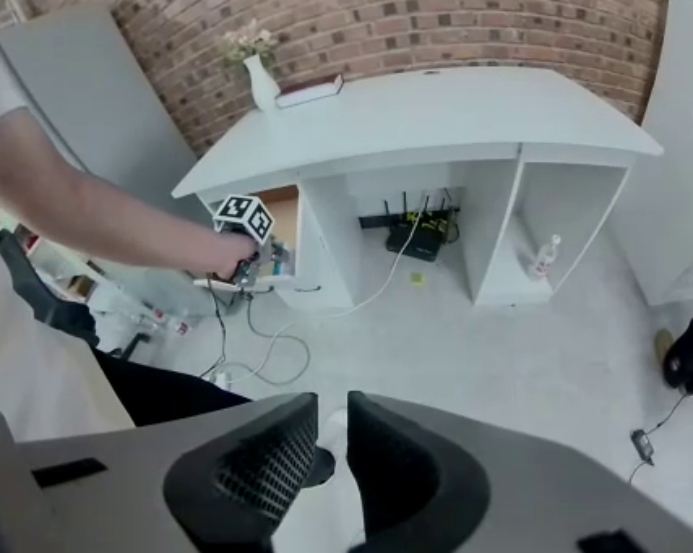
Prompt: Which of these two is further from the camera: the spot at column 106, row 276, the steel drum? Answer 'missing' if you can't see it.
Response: missing

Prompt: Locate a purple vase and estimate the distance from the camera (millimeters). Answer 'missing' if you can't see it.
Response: missing

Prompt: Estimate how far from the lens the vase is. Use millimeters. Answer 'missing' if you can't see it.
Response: About 724 millimeters.

